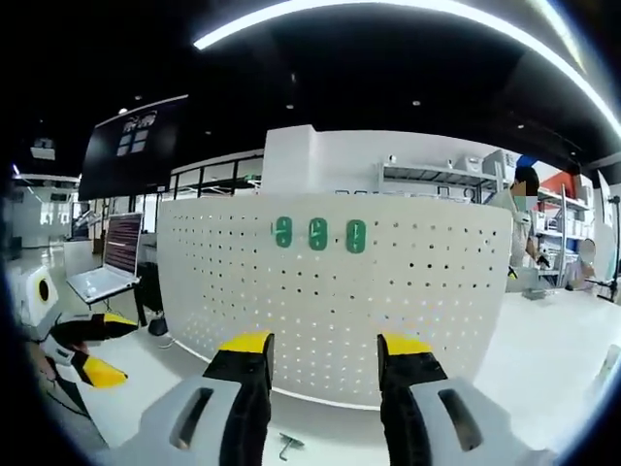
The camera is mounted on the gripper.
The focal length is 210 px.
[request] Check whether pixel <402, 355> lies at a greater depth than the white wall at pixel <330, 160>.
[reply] nope
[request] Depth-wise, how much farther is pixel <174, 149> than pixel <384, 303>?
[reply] Around 21.8 cm, I think.
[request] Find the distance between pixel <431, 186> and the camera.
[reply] Depth: 240.3 cm.
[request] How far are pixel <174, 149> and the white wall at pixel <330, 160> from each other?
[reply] That's roughly 249.3 cm.
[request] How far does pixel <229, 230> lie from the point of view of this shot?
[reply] Roughly 32.1 cm from the viewpoint.
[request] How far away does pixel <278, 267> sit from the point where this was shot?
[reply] Depth: 30.0 cm.
